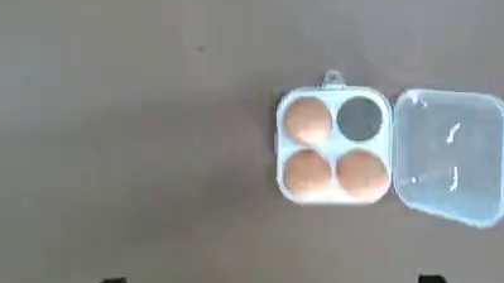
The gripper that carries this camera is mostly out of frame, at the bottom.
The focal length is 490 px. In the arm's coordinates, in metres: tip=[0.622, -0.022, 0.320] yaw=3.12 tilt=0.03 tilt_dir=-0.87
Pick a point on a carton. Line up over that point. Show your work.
Carton: at (392, 150)
Spot straight below the gripper: (301, 142)
Gap right in the picture ≈ 0.079 m
Gap up in the picture ≈ -0.011 m
Picture right, in the arm's axes = (cos(yaw), sin(yaw)) = (cos(3.12), sin(3.12)) = (-1.000, 0.022)
Picture up, in the arm's axes = (-sin(yaw), cos(yaw)) = (-0.022, -1.000)
Move = gap right · picture right + gap up · picture up = 0.079 · (-1.000, 0.022) + (-0.011) · (-0.022, -1.000) = (-0.079, 0.013) m
Target = tip + move = (0.622, -0.022) + (-0.079, 0.013) = (0.543, -0.009) m
Length of the move = √((-0.079)² + 0.013²) = 0.080 m
Lined up to begin with (within 0.02 m)? 0.080 ≥ 0.02, so no
